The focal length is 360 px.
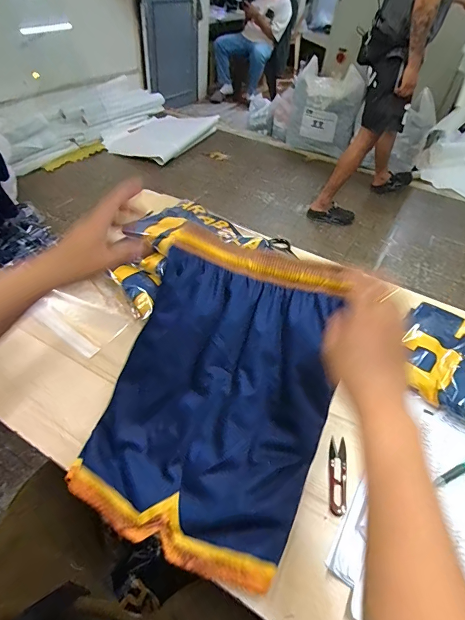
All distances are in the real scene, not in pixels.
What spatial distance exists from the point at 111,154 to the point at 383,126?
1.777 m

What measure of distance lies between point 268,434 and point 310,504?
4.20 inches

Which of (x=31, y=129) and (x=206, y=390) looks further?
(x=31, y=129)

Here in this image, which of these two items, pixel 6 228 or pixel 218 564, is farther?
pixel 6 228

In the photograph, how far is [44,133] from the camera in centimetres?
243.1

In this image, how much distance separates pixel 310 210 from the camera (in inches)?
87.99

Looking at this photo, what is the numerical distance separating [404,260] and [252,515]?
187.0 cm

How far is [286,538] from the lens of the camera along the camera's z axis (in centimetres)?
43.4

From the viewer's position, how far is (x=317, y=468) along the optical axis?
49.2cm

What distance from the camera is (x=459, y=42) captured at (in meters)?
2.110

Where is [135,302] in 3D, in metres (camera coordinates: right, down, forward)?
(-0.173, -0.014, 0.636)

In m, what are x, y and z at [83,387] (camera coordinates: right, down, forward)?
(-0.242, 0.127, 0.582)

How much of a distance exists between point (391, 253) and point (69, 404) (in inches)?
79.76

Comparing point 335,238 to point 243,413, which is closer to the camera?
point 243,413

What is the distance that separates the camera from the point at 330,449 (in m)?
0.509

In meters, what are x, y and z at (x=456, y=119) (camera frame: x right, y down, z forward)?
(1.289, -1.101, 2.060)

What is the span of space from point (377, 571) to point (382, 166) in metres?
2.499

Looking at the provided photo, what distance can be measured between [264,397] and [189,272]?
20.8 cm

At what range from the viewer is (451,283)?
6.276 ft

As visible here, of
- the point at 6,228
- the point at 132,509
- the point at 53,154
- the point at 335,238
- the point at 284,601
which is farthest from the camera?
the point at 53,154

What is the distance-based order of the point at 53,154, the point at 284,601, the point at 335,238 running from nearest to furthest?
1. the point at 284,601
2. the point at 335,238
3. the point at 53,154

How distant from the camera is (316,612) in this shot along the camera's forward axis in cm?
39.4

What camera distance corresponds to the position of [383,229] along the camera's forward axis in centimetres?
220.8
